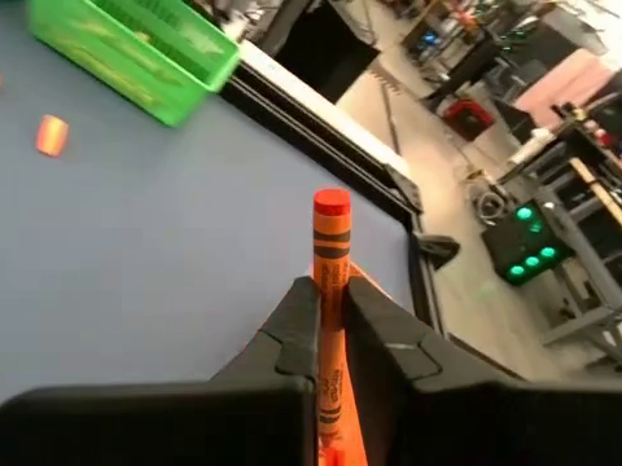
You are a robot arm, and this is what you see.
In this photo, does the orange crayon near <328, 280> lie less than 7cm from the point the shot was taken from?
no

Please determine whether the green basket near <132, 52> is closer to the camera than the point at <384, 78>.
yes

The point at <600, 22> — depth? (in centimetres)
I'd estimate 418.5cm.

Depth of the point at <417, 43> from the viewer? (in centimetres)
That's 519.3cm.

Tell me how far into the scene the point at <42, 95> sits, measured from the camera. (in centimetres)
28.5cm or so.

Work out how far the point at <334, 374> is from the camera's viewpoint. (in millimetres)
About 106mm.

